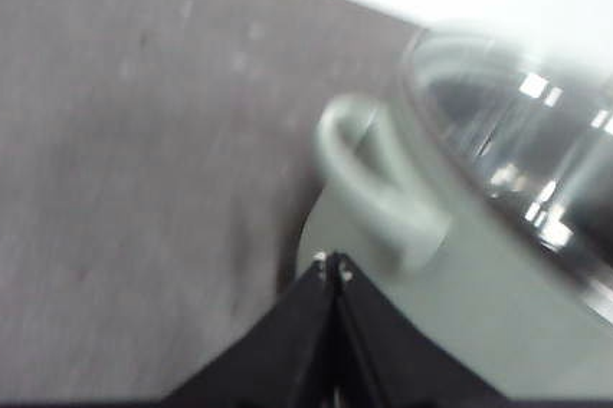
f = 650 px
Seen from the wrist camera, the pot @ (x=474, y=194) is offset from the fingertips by 4.8 cm to the right.
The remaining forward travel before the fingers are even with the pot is 8.9 cm.
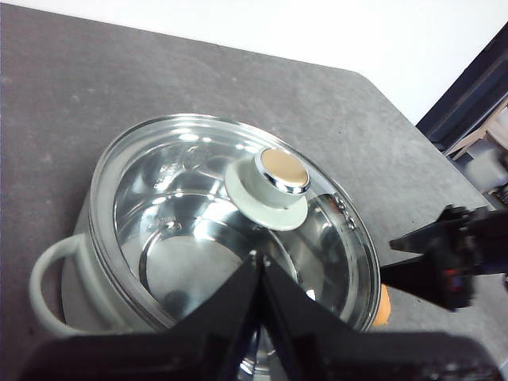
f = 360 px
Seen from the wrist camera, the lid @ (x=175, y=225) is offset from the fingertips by 8.7 cm to the left.
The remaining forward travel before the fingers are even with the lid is 22.1 cm.
